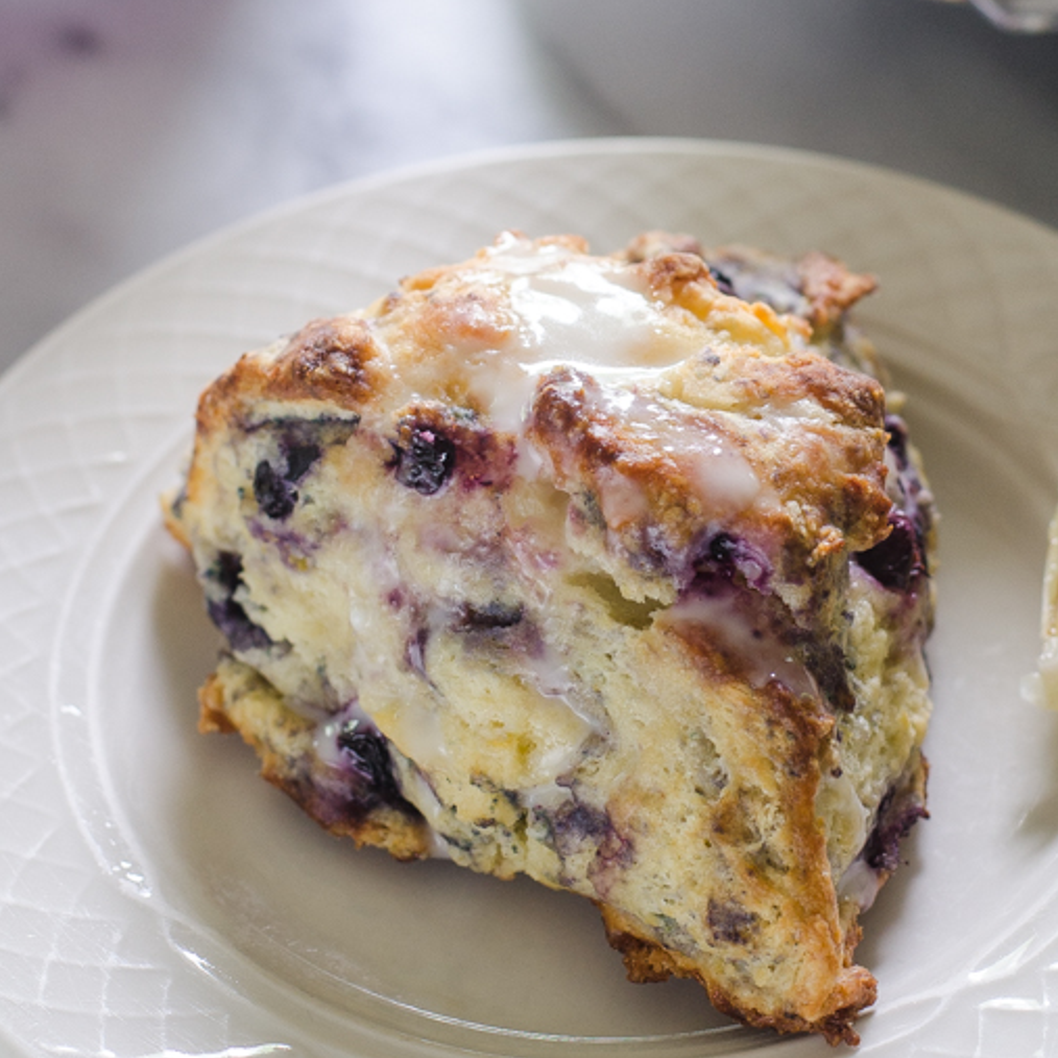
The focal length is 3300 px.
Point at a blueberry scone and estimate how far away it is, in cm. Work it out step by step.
Position in the image: (587, 599)
Endpoints: (299, 337), (890, 869)
Apparent size = sqrt((890 - 299)^2 + (869 - 337)^2) = 795 px
Actual size ≈ 9.5 cm
Depth = focal length * actual size / apparent size = 3300 * 9.5 / 795 = 39.4 cm
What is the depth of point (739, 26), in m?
0.546
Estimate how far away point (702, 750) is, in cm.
38.5
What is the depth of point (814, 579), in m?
0.383
